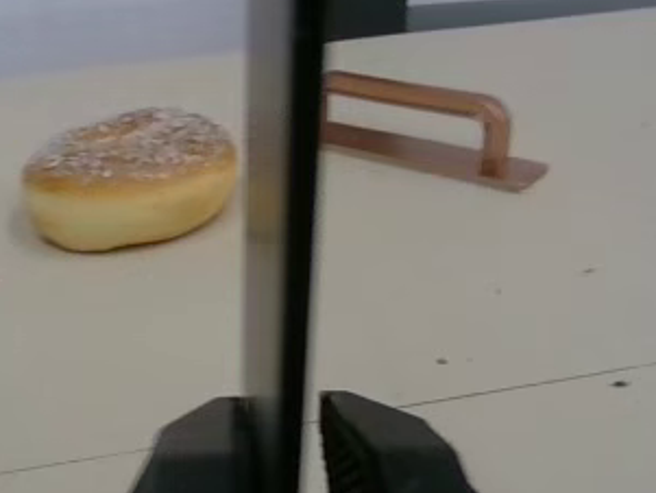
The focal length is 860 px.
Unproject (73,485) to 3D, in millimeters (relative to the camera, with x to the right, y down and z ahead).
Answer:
(-68, 63, 214)

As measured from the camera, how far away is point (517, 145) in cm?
43.5

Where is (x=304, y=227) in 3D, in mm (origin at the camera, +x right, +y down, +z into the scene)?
(-2, -1, 68)

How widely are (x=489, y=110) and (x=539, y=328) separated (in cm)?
13.1

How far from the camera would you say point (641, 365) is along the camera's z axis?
0.269 metres

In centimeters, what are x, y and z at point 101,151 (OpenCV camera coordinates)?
(-9.1, -3.8, 33.8)

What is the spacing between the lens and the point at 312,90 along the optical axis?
0.064 metres

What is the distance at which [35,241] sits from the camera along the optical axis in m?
0.342

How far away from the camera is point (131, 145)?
1.119ft

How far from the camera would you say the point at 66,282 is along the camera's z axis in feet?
1.027

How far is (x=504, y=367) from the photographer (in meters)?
0.268

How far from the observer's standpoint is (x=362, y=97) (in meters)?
0.421

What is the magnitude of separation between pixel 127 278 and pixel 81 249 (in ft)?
0.096

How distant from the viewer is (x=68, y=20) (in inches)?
28.12

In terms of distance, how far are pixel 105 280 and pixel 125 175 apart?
44 mm
